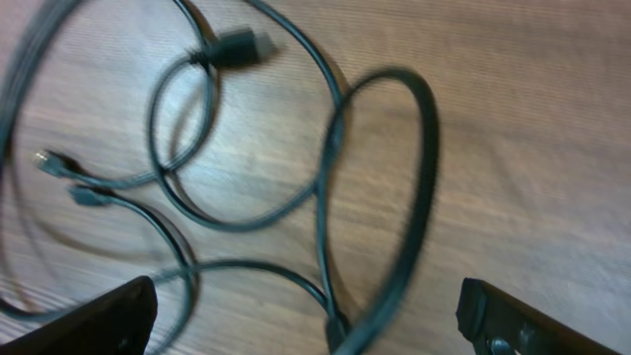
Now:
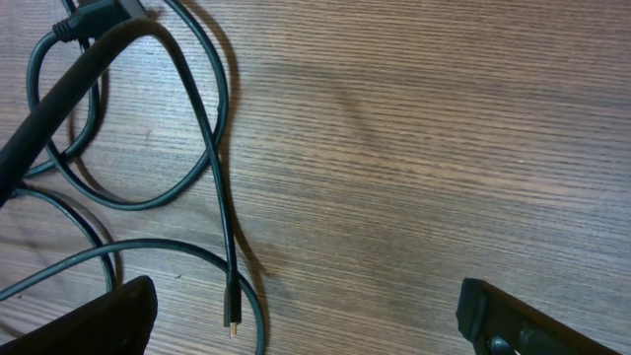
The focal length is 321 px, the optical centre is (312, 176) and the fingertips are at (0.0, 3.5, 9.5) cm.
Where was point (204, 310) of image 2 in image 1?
[282, 343]
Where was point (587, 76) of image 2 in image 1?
out of view
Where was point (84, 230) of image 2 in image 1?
[172, 246]
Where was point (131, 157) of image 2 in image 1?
[230, 178]
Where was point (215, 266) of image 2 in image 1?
[303, 296]
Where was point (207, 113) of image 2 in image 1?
[316, 145]
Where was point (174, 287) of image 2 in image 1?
[252, 314]
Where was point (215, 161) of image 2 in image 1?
[323, 192]
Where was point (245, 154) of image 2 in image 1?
[349, 187]
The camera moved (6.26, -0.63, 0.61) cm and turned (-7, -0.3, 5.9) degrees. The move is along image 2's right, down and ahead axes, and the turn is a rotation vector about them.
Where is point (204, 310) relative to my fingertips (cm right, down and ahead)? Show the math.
In image 1: (282, 343)
Lens distortion: small
Without the rotation = (282, 343) rotated by (7, 0.3, -5.9) degrees = (300, 298)
Shift in x = 300 - 204 = 96 px
Pixels from centre = 300 - 312 = -12 px
Depth = (focal length * move right - pixels from centre * move ahead) / shift = (321 * 6.26 - (-12) * 0.61) / 96 = (2009.46 - (-7.32)) / 96 = 2016.78 / 96 = 21.0 cm
Right of the camera = (x - centre x) * depth / focal length = (204 - 312) * 21.0 / 321 = -7.1 cm
Down from the camera = (y - centre y) * depth / focal length = (310 - 176) * 21.0 / 321 = 8.8 cm
Offset = (right, down, depth) - fingertips = (-7.1, 8.8, 21.0) - (0.0, 3.5, 9.5) = (-7.1, 5.3, 11.5) cm
Between the fingers? no
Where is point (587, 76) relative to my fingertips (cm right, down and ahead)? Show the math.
In image 1: out of view, so can't triangulate
Depth ≈ 15.2 cm
Right of the camera ≈ 13.2 cm
Down from the camera ≈ -4.8 cm
Offset = (right, down, depth) - fingertips = (13.2, -4.8, 15.2) - (0.0, 3.5, 9.5) = (13.2, -8.3, 5.7) cm
Between the fingers? no
